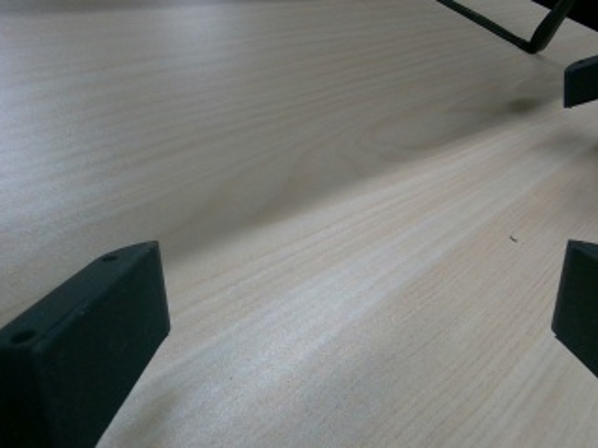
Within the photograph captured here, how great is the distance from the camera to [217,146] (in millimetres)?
179

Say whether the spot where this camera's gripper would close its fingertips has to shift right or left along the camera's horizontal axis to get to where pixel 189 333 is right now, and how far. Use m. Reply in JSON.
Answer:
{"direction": "left", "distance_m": 0.049}

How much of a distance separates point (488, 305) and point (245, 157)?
0.12 m

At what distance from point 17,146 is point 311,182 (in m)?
0.11

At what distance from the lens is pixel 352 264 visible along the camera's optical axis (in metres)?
0.15

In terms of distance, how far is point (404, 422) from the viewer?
11.1cm

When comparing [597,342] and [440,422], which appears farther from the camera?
[440,422]

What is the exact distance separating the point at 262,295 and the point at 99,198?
6.8cm

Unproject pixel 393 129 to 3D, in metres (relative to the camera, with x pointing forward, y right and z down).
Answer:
(0.218, 0.052, -0.052)

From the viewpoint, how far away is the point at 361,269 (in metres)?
0.15

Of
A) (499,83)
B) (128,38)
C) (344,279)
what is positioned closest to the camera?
(344,279)

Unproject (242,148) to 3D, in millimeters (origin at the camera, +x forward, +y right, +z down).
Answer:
(182, -25, -34)

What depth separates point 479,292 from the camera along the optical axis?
0.15 metres

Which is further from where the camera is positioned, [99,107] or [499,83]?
[499,83]

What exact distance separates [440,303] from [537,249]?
0.07 meters

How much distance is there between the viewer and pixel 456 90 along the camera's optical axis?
0.27m

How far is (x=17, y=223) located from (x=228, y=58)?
0.15 m

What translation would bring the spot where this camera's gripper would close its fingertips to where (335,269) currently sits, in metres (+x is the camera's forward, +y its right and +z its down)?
(0.032, -0.005, 0.010)

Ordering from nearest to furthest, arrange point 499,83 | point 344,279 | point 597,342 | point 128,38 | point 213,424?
point 597,342
point 213,424
point 344,279
point 128,38
point 499,83

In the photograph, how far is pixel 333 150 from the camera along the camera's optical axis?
19.4cm

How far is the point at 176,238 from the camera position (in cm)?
14.1

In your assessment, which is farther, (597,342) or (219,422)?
(219,422)

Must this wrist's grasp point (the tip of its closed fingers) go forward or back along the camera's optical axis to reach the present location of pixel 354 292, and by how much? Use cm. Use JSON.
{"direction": "forward", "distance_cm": 2.7}

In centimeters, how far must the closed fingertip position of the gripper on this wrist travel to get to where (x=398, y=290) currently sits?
4.0

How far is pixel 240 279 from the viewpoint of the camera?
0.439 ft

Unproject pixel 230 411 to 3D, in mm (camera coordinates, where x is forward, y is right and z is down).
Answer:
(105, -17, 48)

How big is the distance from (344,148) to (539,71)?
238mm
